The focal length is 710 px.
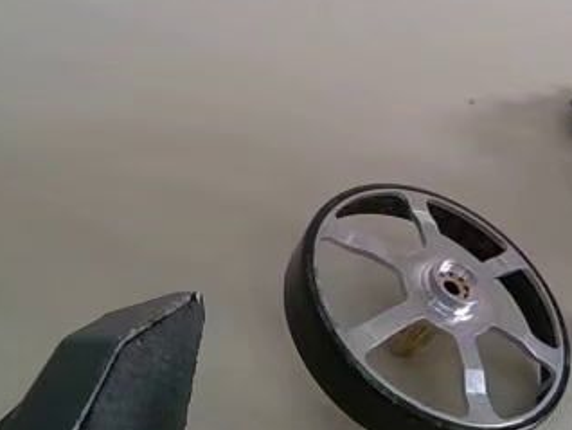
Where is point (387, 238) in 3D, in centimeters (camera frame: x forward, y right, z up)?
(25.5, 3.7, -0.9)

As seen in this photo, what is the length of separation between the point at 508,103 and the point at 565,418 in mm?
204

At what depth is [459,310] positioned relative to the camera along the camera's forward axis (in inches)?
7.68

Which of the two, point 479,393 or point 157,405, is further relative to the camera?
point 479,393

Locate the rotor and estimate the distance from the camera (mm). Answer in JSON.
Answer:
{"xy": [427, 324], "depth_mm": 191}

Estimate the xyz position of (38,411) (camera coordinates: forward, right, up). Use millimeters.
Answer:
(69, -23, -19)

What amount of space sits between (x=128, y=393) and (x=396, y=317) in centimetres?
11.9

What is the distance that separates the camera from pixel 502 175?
31.0cm

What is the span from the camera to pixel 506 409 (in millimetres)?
197

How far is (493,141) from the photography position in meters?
0.334

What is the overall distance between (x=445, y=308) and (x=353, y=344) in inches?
1.25

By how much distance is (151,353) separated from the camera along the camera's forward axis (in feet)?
0.280

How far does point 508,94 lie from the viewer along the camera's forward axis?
37.5 cm

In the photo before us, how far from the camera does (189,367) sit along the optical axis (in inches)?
3.92

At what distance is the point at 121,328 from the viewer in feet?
0.270

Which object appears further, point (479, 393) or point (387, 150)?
point (387, 150)

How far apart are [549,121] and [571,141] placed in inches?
0.78
